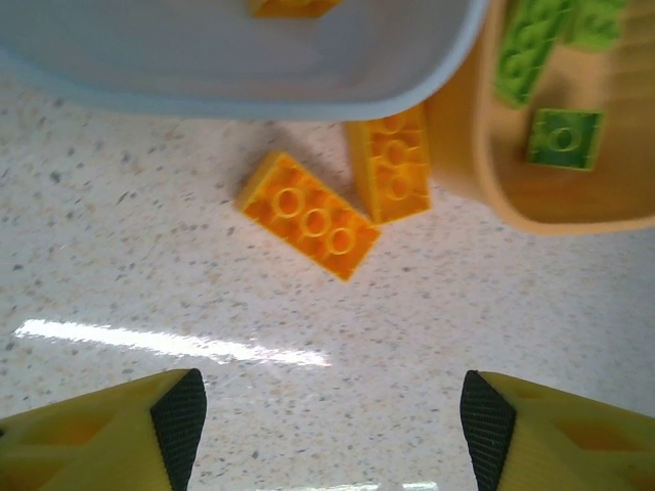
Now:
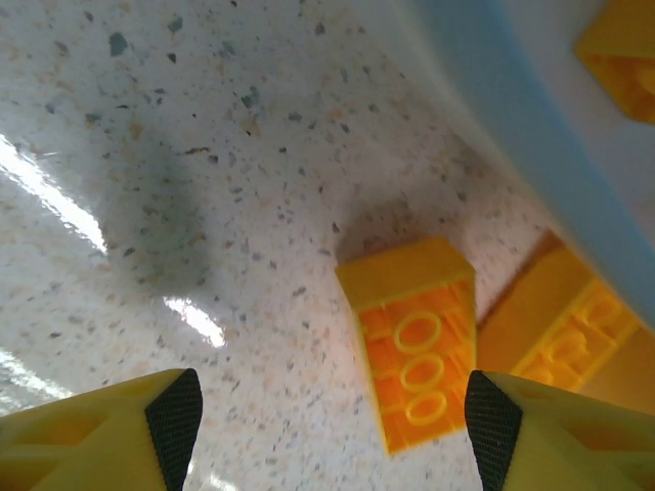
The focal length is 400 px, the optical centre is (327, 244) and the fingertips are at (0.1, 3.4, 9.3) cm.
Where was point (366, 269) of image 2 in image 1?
[245, 192]
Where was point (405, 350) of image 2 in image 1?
[292, 215]
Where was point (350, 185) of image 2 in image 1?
[207, 160]
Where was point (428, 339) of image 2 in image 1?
[298, 201]
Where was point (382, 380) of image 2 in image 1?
[300, 242]
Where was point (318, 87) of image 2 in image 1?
[150, 129]
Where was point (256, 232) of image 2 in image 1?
[182, 215]
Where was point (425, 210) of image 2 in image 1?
[257, 143]
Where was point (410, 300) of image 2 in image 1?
[267, 188]
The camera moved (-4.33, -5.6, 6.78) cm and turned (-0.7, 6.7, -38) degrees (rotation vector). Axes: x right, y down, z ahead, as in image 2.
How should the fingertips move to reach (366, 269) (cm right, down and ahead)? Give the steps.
Same point in image 1: (245, 192)
Lens distortion: small
With the camera's turn undone = (245, 192) rotated by (0.7, -6.7, 38) degrees = (251, 130)
Shift in y = 130 - 269 = -139 px
Pixels from centre = 130 - 244 = -114 px
Depth = (focal length * move down - pixels from centre * move ahead) / shift = (400 * (-5.6) - (-114) * 6.78) / (-139) = (-2240 - (-772.92)) / (-139) = -1467.08 / (-139) = 10.6 cm
Right of the camera = (x - centre x) * depth / focal length = (366 - 327) * 10.6 / 400 = 1.0 cm
Down from the camera = (y - centre y) * depth / focal length = (269 - 244) * 10.6 / 400 = 0.7 cm
Offset = (right, down, depth) - fingertips = (1.0, 0.7, 10.6) - (0.1, 3.4, 9.3) = (0.9, -2.7, 1.3) cm
Is that point where the fingertips would close? no
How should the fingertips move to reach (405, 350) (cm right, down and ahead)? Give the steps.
Same point in image 1: (292, 215)
Lens distortion: small
With the camera's turn undone = (292, 215) rotated by (0.7, -6.7, 38) degrees = (275, 179)
Shift in y = 179 - 350 = -171 px
Pixels from centre = 179 - 244 = -65 px
Depth = (focal length * move down - pixels from centre * move ahead) / shift = (400 * (-5.6) - (-65) * 6.78) / (-171) = (-2240 - (-440.7)) / (-171) = -1799.3 / (-171) = 10.5 cm
Right of the camera = (x - centre x) * depth / focal length = (405 - 327) * 10.5 / 400 = 2.0 cm
Down from the camera = (y - centre y) * depth / focal length = (350 - 244) * 10.5 / 400 = 2.8 cm
Offset = (right, down, depth) - fingertips = (2.0, 2.8, 10.5) - (0.1, 3.4, 9.3) = (1.9, -0.6, 1.2) cm
Is that point where the fingertips would close? maybe
